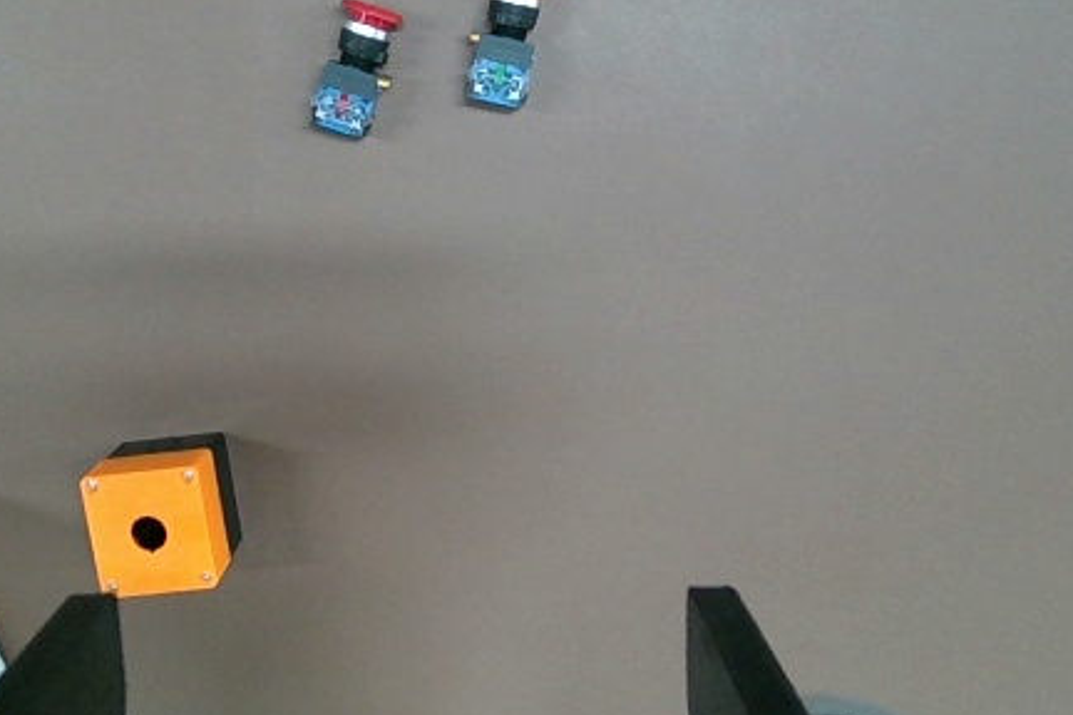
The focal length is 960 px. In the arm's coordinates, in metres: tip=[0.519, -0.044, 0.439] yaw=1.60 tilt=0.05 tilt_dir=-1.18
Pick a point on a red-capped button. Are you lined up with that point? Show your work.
Red-capped button: at (358, 11)
Spot straight below the gripper: (479, 257)
Gap right in the picture ≈ -0.067 m
Gap up in the picture ≈ 0.148 m
Picture right, in the arm's axes = (cos(yaw), sin(yaw)) = (cos(1.60), sin(1.60)) = (-0.029, 1.000)
Picture up, in the arm's axes = (-sin(yaw), cos(yaw)) = (-1.000, -0.029)
Move = gap right · picture right + gap up · picture up = -0.067 · (-0.029, 1.000) + 0.148 · (-1.000, -0.029) = (-0.146, -0.071) m
Target = tip + move = (0.519, -0.044) + (-0.146, -0.071) = (0.373, -0.115) m
Length of the move = √((-0.146)² + (-0.071)²) = 0.162 m
Lined up (within 0.02 m)? 0.162 ≥ 0.02, so no
